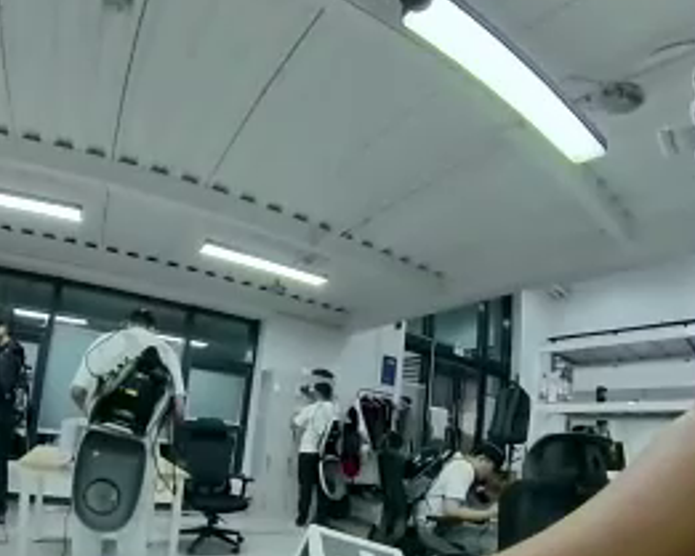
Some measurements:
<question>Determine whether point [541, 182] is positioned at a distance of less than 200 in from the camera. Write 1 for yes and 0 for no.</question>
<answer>1</answer>
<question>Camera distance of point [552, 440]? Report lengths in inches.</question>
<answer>Roughly 43.9 in.</answer>
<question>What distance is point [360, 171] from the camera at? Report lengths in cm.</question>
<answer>Roughly 298.9 cm.</answer>
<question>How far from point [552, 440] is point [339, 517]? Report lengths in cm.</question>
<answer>Roughly 380.8 cm.</answer>
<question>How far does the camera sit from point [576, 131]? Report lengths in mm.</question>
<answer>Roughly 1842 mm.</answer>
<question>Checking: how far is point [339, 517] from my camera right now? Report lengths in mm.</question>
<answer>Roughly 4074 mm.</answer>
